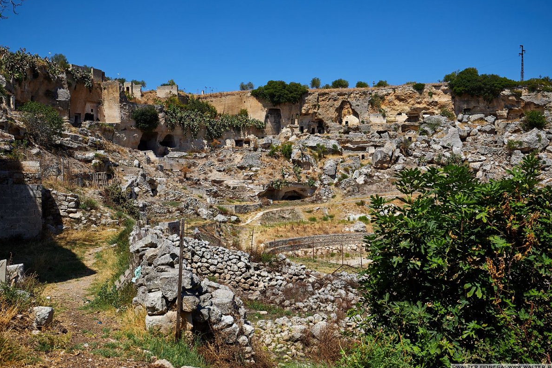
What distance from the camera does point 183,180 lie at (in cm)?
2792

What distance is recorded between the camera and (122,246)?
1128 centimetres

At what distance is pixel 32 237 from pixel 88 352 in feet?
27.9

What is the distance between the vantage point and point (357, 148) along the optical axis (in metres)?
34.9

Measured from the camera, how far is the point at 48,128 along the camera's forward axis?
2265cm

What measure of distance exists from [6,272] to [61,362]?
3.00 meters

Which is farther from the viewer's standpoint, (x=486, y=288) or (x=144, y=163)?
(x=144, y=163)

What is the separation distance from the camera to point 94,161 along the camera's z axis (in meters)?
22.4

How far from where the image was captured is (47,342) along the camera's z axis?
518 cm

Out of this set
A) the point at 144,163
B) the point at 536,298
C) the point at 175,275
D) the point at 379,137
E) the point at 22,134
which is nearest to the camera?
the point at 536,298

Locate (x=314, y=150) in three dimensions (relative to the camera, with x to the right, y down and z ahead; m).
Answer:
(3.26, -2.81, 33.53)

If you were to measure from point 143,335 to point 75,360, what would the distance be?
3.22 feet

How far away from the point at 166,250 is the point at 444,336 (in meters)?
5.03

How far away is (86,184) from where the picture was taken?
19.1m

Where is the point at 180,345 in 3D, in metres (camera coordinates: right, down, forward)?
(-1.34, 2.27, 5.65)

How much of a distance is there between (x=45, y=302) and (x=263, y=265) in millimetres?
6755

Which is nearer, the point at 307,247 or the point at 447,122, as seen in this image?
the point at 307,247

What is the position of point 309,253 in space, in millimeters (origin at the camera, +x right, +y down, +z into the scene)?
(1466, 3073, 17618)

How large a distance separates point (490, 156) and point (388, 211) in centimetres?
2996

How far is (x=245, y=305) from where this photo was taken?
1018 centimetres

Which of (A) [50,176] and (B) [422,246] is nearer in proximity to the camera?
(B) [422,246]

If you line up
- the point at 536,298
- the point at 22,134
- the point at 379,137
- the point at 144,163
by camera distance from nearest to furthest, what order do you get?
the point at 536,298, the point at 22,134, the point at 144,163, the point at 379,137

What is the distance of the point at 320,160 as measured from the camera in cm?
3279
